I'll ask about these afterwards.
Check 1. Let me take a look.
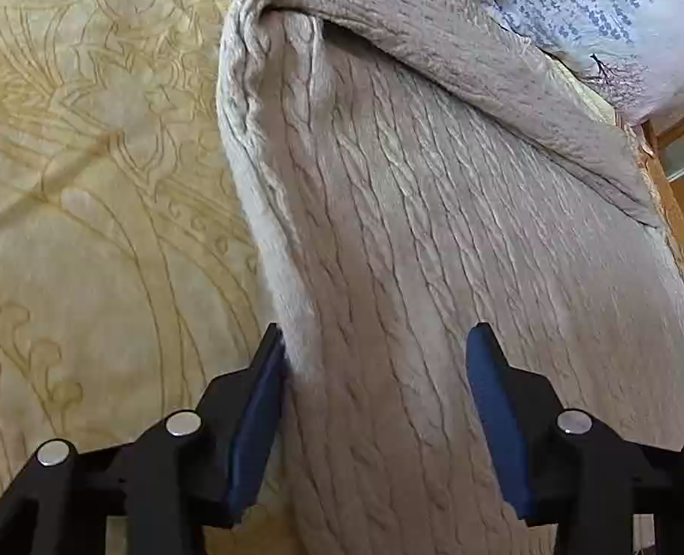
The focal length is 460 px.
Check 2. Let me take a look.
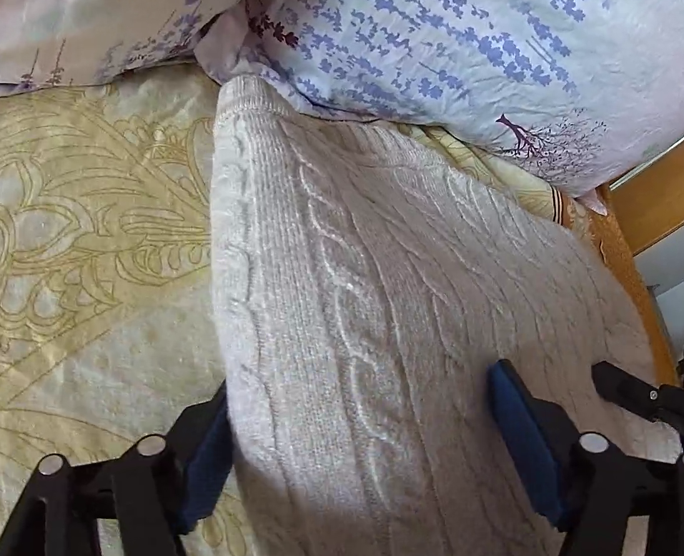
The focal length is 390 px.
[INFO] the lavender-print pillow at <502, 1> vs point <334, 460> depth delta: 7.0cm
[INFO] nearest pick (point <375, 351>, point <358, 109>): Point <375, 351>
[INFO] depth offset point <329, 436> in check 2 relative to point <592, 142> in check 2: -16.0cm
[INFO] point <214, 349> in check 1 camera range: 11.7cm
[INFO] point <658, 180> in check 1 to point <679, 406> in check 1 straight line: 48.9cm
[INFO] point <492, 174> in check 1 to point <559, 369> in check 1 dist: 11.3cm
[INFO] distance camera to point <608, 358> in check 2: 17.4cm
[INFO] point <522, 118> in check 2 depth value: 22.1cm
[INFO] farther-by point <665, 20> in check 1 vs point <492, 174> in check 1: 14.5cm
